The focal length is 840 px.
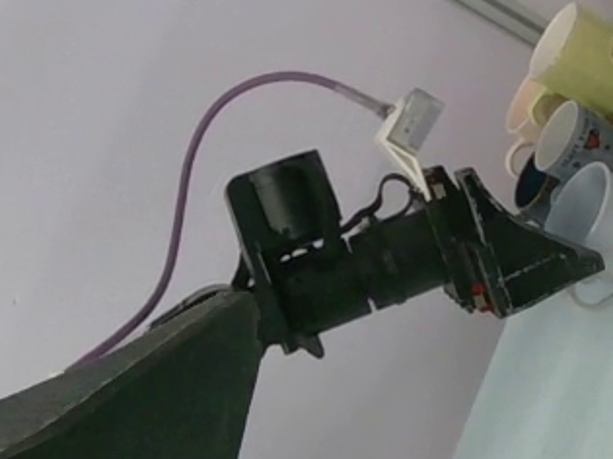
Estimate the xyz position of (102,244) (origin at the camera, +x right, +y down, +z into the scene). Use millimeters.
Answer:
(-193, 14, 890)

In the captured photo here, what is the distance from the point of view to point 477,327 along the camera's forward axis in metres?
0.95

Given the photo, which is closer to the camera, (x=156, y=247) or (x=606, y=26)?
(x=606, y=26)

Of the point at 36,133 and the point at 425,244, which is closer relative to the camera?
the point at 425,244

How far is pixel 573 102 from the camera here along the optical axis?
2.345ft

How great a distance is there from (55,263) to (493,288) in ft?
1.63

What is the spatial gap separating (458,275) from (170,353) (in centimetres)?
45.7

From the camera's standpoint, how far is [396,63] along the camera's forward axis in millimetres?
944

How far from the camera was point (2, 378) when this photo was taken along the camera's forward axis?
34.33 inches

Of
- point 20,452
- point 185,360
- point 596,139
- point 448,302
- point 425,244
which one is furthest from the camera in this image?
point 448,302

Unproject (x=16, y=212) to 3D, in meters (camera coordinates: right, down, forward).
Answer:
(-0.267, -0.016, 0.879)

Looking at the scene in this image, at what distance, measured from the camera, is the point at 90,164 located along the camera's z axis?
0.89m

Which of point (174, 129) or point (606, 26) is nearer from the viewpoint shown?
point (606, 26)

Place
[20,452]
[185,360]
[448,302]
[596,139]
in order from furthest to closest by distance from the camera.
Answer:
[448,302]
[596,139]
[185,360]
[20,452]

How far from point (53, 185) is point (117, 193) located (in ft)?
0.19

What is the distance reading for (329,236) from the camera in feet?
1.86

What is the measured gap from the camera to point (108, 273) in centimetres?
89.0

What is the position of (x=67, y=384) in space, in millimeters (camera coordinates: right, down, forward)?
(-27, 18, 108)

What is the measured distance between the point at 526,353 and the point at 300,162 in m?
0.36

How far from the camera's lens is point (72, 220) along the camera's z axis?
2.908 ft

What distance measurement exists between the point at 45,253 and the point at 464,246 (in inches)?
18.77

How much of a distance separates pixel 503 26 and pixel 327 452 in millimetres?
519

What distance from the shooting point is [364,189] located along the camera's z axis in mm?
933
